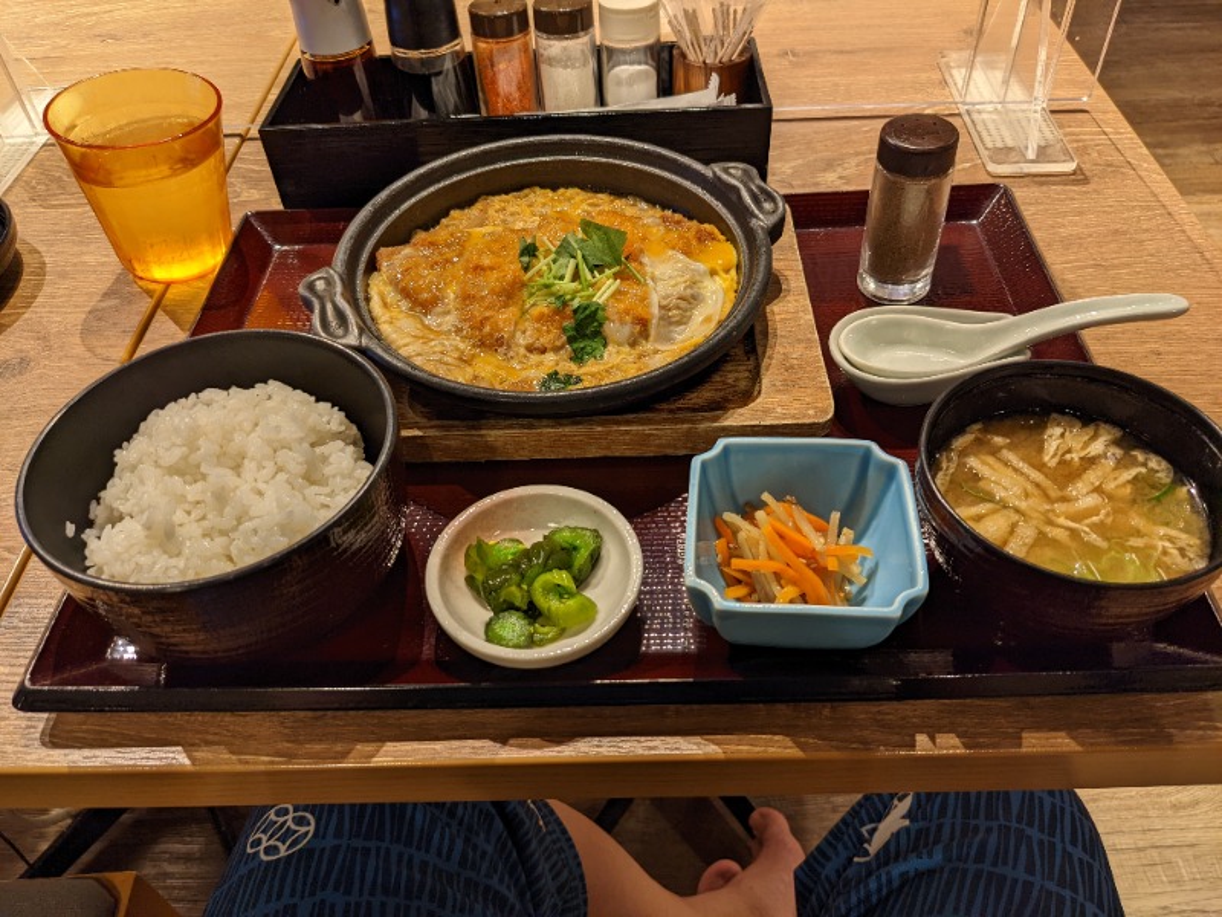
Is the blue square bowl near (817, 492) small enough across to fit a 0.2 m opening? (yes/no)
Yes

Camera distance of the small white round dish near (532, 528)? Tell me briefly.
0.462 m from the camera.

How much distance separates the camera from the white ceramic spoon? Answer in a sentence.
It's 0.513 m away.

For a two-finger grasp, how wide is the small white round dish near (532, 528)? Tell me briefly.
Maybe 0.079 m.

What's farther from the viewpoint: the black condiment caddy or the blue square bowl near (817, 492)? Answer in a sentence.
I think the black condiment caddy.

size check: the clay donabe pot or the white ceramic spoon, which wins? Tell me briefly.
Probably the clay donabe pot.

